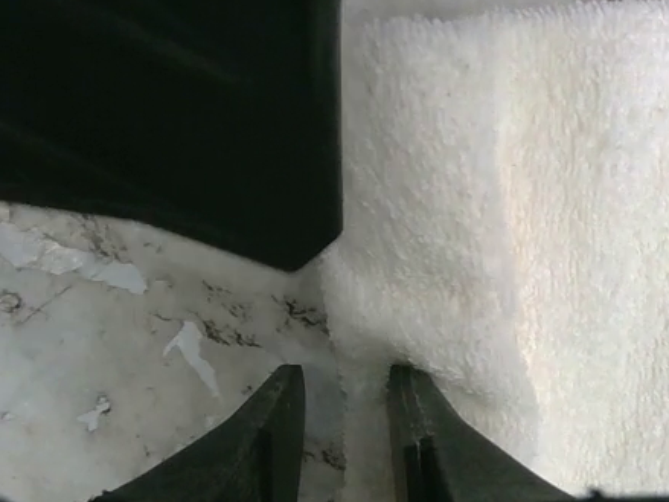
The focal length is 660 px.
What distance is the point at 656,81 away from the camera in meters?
0.149

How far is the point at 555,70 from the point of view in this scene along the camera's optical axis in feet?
0.487

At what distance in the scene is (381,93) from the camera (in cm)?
13.9

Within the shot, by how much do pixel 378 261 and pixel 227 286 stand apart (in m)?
0.035

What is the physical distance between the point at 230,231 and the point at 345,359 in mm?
70

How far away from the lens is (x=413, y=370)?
13.5 cm

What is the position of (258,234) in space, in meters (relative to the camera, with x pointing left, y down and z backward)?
(0.010, -0.002, -0.089)

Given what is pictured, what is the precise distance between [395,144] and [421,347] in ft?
0.144

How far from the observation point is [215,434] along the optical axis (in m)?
0.101

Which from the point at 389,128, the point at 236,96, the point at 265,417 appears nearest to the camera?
the point at 236,96

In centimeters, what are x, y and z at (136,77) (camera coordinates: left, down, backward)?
(1.9, -1.7, -6.8)

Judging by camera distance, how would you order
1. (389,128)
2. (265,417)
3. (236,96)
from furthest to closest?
(389,128) > (265,417) > (236,96)

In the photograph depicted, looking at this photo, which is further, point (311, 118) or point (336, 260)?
point (336, 260)

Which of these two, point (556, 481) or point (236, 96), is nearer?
point (236, 96)

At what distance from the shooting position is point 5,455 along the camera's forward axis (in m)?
0.147

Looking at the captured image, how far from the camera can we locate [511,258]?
5.84 inches

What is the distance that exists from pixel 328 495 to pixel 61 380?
0.066 meters

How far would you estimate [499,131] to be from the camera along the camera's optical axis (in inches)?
5.76

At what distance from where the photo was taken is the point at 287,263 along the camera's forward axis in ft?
0.314

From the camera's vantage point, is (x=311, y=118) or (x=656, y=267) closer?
(x=311, y=118)

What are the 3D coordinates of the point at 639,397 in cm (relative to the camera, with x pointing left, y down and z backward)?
(-7.5, 3.6, -15.5)

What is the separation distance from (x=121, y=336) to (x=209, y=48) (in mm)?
96
